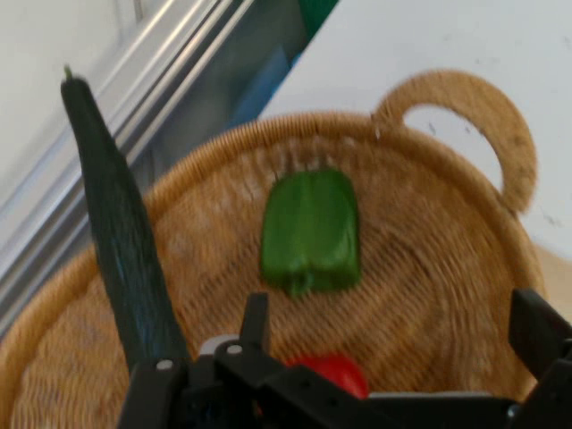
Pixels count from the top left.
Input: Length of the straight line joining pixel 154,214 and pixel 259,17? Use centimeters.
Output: Close to 43 cm.
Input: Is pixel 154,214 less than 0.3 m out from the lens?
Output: no
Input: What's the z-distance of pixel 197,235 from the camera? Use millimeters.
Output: Looks like 401 mm.
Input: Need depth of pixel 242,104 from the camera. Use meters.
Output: 0.83 m, roughly.
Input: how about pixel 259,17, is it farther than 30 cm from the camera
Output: yes
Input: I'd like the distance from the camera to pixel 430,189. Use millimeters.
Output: Its depth is about 363 mm.
